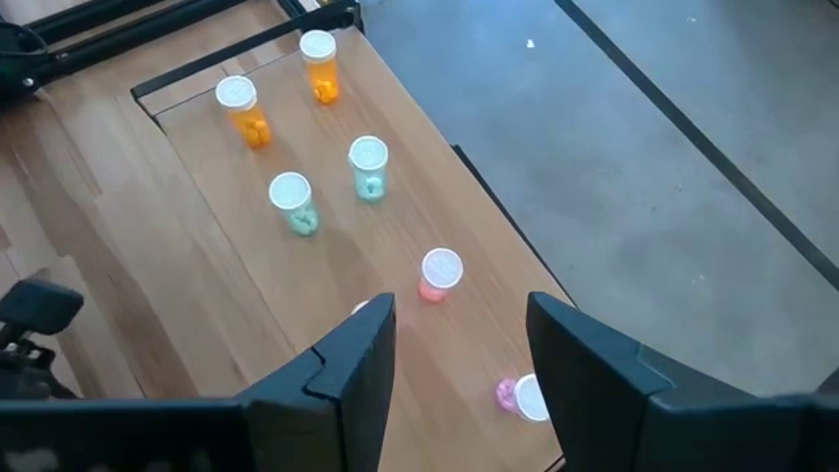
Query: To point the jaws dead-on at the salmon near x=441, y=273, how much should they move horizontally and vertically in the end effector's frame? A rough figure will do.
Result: Aligning the claw with the salmon near x=441, y=273 in the end effector's frame takes 3 mm to the left and 61 mm down.
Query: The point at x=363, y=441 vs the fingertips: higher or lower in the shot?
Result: In the shot, the point at x=363, y=441 appears lower than the fingertips.
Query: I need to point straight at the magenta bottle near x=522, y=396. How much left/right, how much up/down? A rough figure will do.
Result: I'd say 45 mm to the right and 120 mm down.
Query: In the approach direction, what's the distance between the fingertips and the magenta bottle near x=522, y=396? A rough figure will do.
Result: 105 mm more.
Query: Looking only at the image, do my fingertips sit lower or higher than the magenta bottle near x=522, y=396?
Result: In the image, the fingertips appear higher than the magenta bottle near x=522, y=396.
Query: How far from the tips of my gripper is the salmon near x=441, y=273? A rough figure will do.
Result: About 162 mm.
